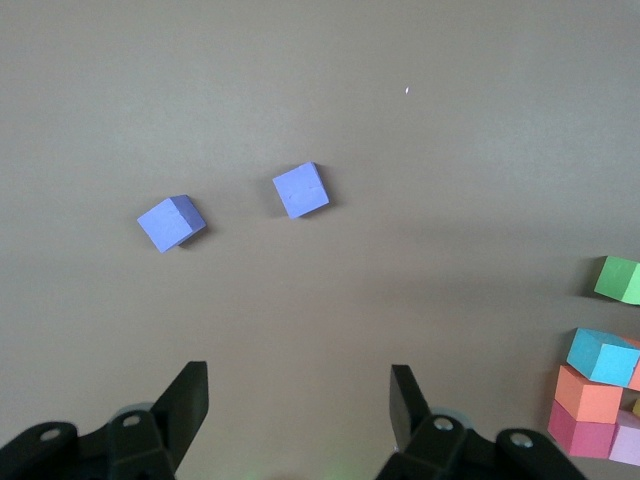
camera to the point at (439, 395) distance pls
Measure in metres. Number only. 0.652
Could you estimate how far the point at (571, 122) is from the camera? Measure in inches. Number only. 22.3
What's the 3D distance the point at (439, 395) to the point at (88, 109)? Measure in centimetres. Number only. 72.0
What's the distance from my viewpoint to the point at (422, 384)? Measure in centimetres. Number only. 64.9
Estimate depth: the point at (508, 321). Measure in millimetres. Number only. 625
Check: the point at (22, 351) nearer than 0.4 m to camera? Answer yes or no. No
